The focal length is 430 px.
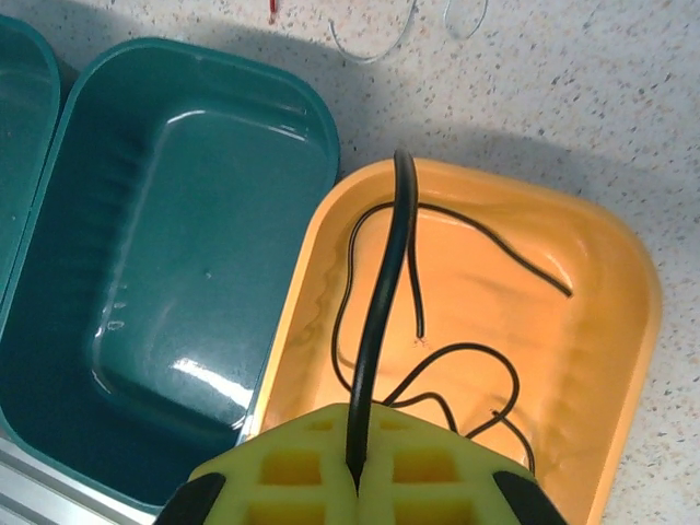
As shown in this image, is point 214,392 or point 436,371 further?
point 214,392

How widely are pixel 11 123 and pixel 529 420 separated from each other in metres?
0.417

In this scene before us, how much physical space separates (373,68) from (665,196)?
190 millimetres

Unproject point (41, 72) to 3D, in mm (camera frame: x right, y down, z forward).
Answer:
(-227, -142, 310)

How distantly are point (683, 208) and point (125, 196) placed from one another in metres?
0.347

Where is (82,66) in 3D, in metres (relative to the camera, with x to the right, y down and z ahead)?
(-0.200, -0.150, 0.315)

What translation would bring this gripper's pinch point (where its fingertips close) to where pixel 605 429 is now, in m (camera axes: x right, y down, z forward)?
(0.114, 0.040, 0.100)

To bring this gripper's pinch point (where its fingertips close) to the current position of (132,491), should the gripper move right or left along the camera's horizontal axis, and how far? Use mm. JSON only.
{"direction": "left", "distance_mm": 119}

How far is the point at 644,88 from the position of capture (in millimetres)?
246

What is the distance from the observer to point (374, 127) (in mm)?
274

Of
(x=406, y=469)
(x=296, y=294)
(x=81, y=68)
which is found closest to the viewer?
(x=406, y=469)

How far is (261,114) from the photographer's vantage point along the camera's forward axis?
27.4cm

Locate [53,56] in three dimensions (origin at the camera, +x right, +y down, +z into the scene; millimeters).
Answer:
(-171, -120, 242)

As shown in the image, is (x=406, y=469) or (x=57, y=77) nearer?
(x=406, y=469)

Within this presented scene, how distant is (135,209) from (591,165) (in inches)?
11.65

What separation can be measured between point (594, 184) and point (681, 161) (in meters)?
0.048

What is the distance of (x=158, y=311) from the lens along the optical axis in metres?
0.295

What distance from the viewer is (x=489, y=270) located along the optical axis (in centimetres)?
25.4

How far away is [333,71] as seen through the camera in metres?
0.280

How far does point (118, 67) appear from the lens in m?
0.242

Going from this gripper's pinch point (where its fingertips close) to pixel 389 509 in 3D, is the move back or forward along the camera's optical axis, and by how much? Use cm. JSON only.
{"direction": "back", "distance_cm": 3.8}

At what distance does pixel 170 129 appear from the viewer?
29.2 centimetres

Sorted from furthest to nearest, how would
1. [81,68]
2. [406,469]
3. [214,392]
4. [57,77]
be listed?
[81,68] > [214,392] > [57,77] > [406,469]

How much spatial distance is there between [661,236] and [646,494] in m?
0.146

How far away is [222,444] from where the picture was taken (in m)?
0.280

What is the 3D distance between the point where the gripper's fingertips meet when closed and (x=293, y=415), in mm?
177

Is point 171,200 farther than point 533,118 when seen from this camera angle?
Yes
